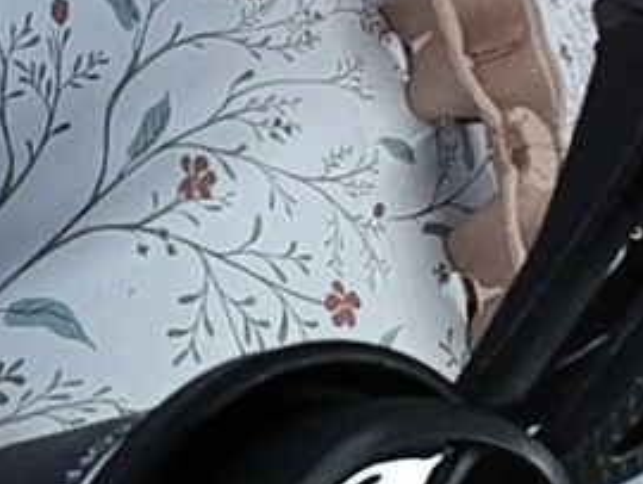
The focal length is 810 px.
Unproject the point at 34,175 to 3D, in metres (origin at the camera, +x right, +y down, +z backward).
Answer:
(-0.076, -0.017, -0.205)

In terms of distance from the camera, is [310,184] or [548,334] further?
[310,184]

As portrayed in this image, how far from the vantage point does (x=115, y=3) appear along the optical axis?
240 millimetres

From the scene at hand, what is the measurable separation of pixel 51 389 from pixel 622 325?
0.455 ft

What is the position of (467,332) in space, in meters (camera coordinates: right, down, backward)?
(0.064, 0.039, -0.350)

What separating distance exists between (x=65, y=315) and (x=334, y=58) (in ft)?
0.55

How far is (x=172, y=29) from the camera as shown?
0.26 meters

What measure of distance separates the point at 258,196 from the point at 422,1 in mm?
123

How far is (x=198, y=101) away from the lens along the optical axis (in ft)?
0.85

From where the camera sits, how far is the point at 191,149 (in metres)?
0.25

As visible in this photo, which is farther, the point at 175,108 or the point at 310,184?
the point at 310,184

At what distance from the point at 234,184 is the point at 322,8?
0.10m

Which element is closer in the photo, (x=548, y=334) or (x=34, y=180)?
(x=548, y=334)

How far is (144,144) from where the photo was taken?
9.31 inches

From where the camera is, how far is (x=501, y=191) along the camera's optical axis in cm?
31.3

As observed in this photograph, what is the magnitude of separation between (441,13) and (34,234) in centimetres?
18.7

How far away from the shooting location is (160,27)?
0.25m

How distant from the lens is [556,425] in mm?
120

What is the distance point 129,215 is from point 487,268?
0.16 meters

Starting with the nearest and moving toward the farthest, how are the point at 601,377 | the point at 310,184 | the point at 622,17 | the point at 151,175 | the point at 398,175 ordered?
the point at 601,377
the point at 622,17
the point at 151,175
the point at 310,184
the point at 398,175

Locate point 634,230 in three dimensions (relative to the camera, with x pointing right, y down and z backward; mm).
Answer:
(53, -1, -131)

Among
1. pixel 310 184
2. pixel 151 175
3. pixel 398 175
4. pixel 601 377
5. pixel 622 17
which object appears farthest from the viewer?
pixel 398 175

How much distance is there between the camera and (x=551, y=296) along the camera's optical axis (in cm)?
12.9
